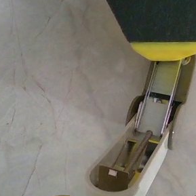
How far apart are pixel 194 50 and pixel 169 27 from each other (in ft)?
0.06

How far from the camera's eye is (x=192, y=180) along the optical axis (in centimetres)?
15.6

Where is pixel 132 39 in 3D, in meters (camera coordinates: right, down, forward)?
(0.015, -0.025, 0.115)

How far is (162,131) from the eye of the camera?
140 millimetres

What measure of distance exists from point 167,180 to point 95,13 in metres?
0.12

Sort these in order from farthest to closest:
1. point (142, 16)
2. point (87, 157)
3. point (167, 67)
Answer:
point (87, 157) → point (167, 67) → point (142, 16)

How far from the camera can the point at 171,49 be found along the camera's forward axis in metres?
0.12

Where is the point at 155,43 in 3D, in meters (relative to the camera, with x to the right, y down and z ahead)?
(0.025, -0.024, 0.115)

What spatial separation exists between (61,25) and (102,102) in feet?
0.19

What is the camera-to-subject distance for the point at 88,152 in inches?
6.59

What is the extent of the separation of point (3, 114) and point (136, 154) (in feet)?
0.33

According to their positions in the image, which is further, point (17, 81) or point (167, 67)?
point (17, 81)

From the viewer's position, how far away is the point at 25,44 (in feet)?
0.60

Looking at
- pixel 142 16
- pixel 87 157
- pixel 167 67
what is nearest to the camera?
pixel 142 16

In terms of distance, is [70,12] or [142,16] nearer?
[142,16]

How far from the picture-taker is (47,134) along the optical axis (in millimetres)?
173

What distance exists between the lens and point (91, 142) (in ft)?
0.55

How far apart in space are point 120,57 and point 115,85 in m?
0.02

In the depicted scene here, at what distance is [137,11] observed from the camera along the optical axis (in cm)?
10.5

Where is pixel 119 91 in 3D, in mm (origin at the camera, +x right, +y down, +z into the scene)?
(14, -4, 170)

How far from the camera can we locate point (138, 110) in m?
0.15

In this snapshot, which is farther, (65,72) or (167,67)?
(65,72)

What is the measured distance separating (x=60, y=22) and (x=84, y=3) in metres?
0.02
